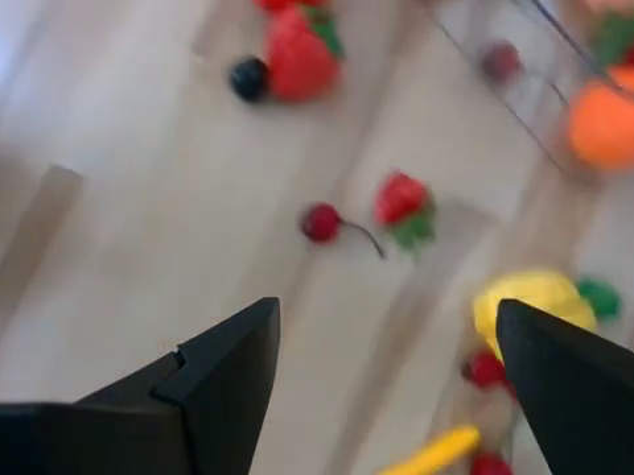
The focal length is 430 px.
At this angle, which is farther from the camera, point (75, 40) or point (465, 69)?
point (75, 40)

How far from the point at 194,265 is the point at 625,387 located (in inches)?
8.90

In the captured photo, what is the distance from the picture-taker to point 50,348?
0.841 ft

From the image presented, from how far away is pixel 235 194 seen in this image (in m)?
0.256

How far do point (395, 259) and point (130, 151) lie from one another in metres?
0.170

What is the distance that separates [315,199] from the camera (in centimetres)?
25.1

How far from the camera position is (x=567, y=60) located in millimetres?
246

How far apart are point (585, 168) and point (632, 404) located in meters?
0.222

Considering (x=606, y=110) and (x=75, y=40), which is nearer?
(x=606, y=110)

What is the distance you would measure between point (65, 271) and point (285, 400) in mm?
149

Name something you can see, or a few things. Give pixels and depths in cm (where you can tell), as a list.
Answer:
- small strawberry (402, 203): 21.9 cm
- cherry (320, 222): 23.1 cm
- yellow fruit (532, 302)

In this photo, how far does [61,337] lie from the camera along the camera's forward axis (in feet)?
0.841

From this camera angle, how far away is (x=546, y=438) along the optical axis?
81mm

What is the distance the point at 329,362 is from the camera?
0.241 meters

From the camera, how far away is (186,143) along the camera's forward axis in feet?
0.858

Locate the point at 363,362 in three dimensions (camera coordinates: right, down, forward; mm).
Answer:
(27, 70, 239)

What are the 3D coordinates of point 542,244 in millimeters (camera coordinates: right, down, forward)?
(130, 4, 237)

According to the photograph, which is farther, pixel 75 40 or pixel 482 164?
pixel 75 40
